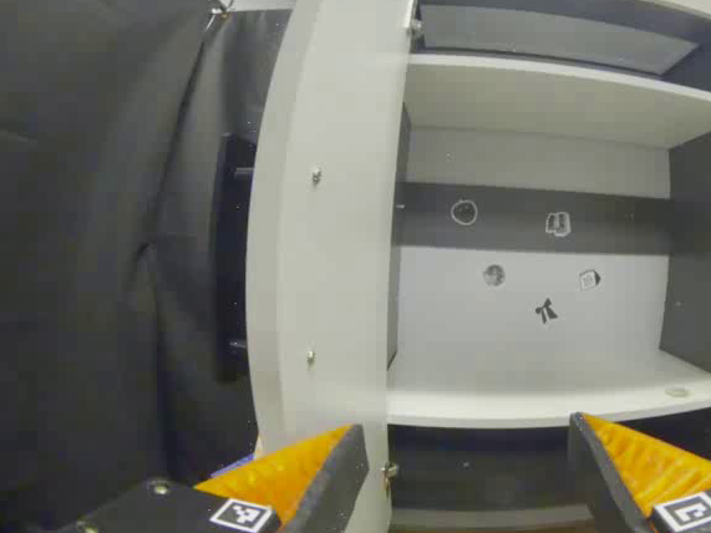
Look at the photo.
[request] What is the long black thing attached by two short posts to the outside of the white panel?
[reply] It is a handle for pulling the panel open.
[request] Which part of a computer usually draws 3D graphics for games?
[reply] The graphics card (GPU)
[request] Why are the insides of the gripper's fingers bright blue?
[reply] They're orange, not blue.
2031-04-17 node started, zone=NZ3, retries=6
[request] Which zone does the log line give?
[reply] NZ3
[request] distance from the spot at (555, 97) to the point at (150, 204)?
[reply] 94.8 cm.
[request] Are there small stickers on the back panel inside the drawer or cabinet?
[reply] Yes, there are.
